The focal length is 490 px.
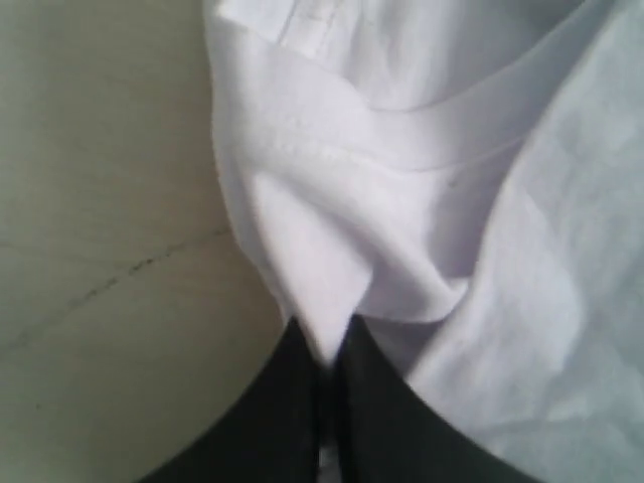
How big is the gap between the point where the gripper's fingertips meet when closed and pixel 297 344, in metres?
0.023

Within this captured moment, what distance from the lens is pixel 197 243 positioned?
0.128 meters

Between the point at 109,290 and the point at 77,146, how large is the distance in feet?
0.120

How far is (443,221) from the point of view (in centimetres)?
13.2

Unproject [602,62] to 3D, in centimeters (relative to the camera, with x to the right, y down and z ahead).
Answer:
(7.7, -4.3, 13.7)

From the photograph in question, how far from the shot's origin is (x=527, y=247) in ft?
0.433

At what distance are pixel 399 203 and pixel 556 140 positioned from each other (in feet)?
0.156

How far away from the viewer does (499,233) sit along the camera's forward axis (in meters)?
0.130

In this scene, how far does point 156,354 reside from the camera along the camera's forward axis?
0.125 m

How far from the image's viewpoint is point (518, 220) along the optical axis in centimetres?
13.2

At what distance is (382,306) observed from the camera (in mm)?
124

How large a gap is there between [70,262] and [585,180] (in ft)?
0.444

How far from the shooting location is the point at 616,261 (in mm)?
136

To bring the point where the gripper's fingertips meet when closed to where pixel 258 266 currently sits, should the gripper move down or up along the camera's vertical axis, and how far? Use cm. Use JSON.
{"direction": "up", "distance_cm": 2.0}

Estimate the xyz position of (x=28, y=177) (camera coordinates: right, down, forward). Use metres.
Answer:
(-0.071, -0.010, 0.122)

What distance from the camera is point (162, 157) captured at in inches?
4.99

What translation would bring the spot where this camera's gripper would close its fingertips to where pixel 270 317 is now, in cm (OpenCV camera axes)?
(-1.5, -0.6, 1.1)

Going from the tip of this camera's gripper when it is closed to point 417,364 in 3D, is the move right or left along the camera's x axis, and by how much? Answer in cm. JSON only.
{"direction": "right", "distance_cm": 2.2}

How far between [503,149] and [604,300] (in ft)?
0.161

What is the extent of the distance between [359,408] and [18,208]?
0.096 meters

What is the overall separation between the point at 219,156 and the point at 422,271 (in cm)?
5.8

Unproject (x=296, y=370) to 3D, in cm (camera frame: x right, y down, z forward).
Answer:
(-0.4, 2.7, 8.9)
